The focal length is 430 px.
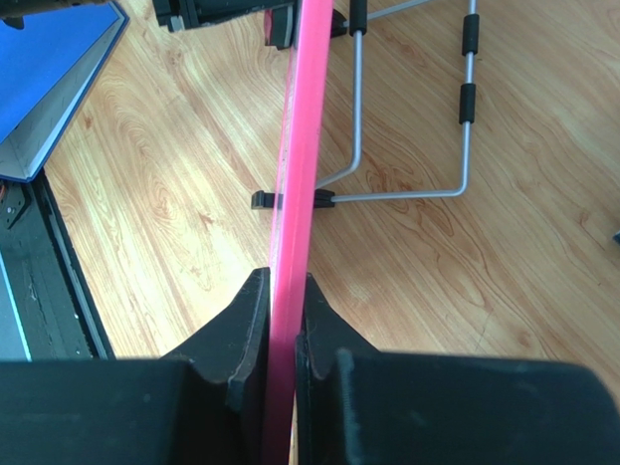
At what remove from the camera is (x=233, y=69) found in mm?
428

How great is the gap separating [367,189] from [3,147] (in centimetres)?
58.8

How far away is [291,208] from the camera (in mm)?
94

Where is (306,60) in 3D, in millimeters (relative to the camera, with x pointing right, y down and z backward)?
(-1, -37, -93)

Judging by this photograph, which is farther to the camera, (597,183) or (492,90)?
(492,90)

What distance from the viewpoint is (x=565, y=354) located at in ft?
0.89

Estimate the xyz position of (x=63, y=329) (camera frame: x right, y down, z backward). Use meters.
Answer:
(-0.323, 0.126, -0.537)

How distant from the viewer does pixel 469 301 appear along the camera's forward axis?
0.991ft

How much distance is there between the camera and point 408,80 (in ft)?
1.10

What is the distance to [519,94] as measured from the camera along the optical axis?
296mm

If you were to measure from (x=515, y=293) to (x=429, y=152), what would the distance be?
0.11 meters

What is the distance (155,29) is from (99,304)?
0.34 meters

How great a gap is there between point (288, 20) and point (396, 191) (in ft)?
0.50

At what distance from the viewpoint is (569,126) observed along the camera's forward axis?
0.28 m

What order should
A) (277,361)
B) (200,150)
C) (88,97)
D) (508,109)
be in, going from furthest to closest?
(88,97), (200,150), (508,109), (277,361)

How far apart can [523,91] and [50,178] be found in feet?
1.95

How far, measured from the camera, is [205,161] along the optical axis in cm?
43.7

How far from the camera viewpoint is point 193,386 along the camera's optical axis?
39 mm

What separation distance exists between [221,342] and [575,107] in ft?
0.94

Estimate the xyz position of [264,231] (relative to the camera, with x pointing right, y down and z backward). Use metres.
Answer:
(-0.043, -0.001, -0.392)

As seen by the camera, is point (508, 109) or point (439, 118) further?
point (439, 118)

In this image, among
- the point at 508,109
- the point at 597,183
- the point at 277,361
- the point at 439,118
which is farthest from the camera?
the point at 439,118
